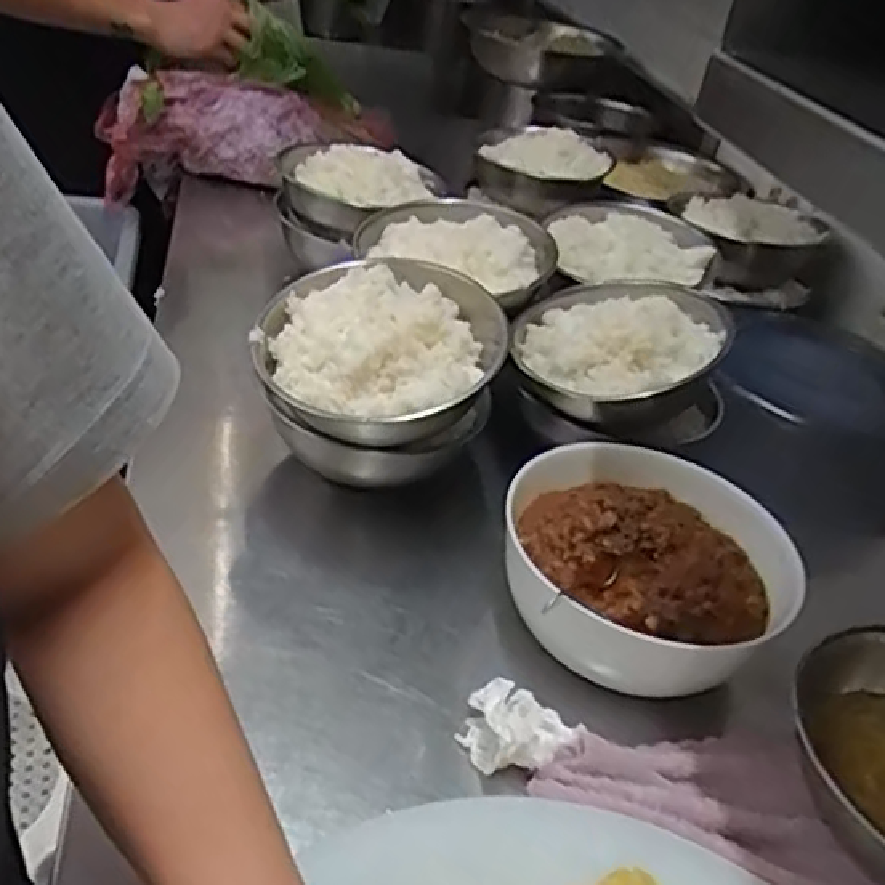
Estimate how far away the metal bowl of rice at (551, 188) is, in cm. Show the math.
Opposite edges: (472, 165), (614, 165)
Actual size ≈ 16.9 cm
Size in pixels = 614 − 472 = 142 px
Focal length ≈ 890 px
Distance from the camera = focal length × actual size / size in pixels = 890 × 16.9 / 142 = 105.9 cm
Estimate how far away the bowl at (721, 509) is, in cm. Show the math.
Opposite edges: (504, 569), (806, 571)
Actual size ≈ 19.2 cm
Size in pixels = √((806 − 504)² + (571 − 569)²) = 302 px
Distance from the camera = focal length × actual size / size in pixels = 890 × 19.2 / 302 = 56.6 cm
